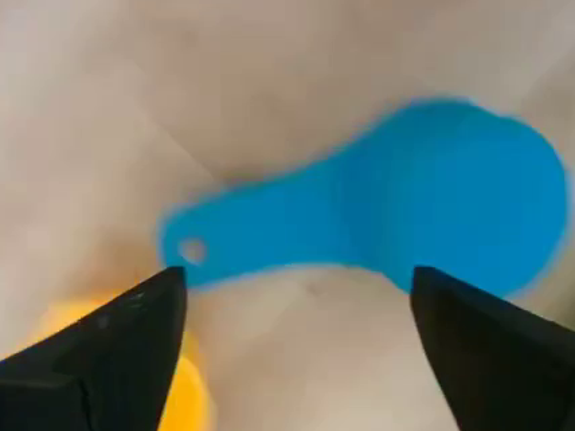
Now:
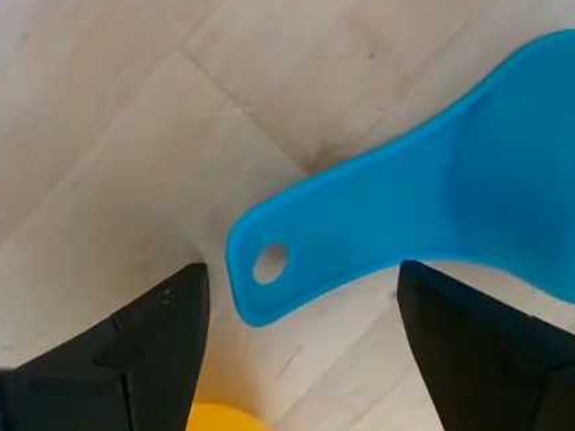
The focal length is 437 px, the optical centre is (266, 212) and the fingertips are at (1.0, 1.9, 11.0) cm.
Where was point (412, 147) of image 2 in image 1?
[305, 175]
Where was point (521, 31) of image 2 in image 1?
[398, 97]
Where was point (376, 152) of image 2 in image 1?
[280, 177]
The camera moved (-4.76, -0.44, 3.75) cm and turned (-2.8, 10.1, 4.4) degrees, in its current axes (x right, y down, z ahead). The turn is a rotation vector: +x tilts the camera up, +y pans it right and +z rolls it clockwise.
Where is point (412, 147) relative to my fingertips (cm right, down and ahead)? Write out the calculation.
Same point in image 1: (305, 175)
Lens distortion: small
Without the rotation = (305, 175) rotated by (2.8, -10.1, -4.4) degrees = (224, 153)
Disparity in x = 224 - 412 = -188 px
Pixels from centre = 224 - 266 = -42 px
Depth = (focal length * move right - pixels from centre * move ahead) / disparity = (437 * (-4.76) - (-42) * 3.75) / (-188) = (-2080.12 - (-157.5)) / (-188) = -1922.62 / (-188) = 10.2 cm
Right of the camera = (x - centre x) * depth / focal length = (412 - 266) * 10.2 / 437 = 3.4 cm
Down from the camera = (y - centre y) * depth / focal length = (147 - 212) * 10.2 / 437 = -1.5 cm
From the fingertips = (right, down, depth) - fingertips = (3.4, -1.5, 10.2) - (1.0, 1.9, 11.0) = (2.4, -3.4, -0.8) cm
Would the fingertips close on that exact spot? no
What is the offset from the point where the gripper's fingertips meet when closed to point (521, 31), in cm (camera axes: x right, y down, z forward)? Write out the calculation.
Same point in image 1: (398, 97)
Lens distortion: small
Without the rotation = (398, 97) rotated by (2.8, -10.1, -4.4) degrees = (309, 72)
Disparity in x = 309 - 521 = -212 px
Pixels from centre = 309 - 266 = 43 px
Depth = (focal length * move right - pixels from centre * move ahead) / disparity = (437 * (-4.76) - 43 * 3.75) / (-212) = (-2080.12 - 161.25) / (-212) = -2241.37 / (-212) = 10.6 cm
Right of the camera ~ 6.3 cm
Down from the camera ~ -4.5 cm
From the fingertips = (right, down, depth) - fingertips = (6.3, -4.5, 10.6) - (1.0, 1.9, 11.0) = (5.3, -6.4, -0.4) cm
Would the fingertips close on that exact spot? no
